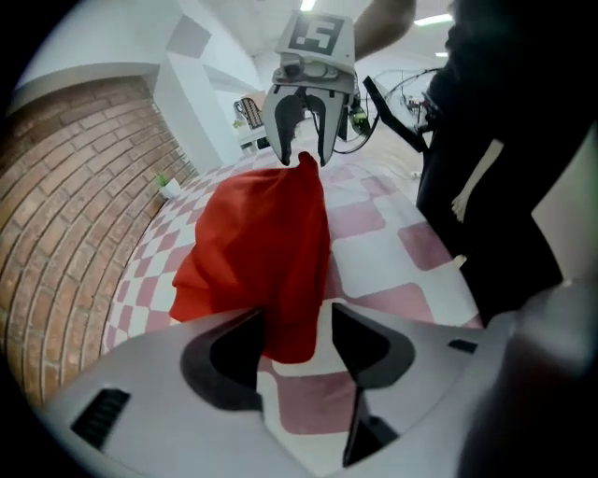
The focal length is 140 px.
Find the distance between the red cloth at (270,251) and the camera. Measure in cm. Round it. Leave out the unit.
15

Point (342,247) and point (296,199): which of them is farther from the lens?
point (342,247)

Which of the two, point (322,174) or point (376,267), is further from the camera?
point (322,174)

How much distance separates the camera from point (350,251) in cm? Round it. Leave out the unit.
17

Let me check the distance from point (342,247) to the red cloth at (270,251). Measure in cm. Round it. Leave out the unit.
9

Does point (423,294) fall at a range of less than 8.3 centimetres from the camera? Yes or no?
no

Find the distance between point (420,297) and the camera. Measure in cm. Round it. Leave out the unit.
12

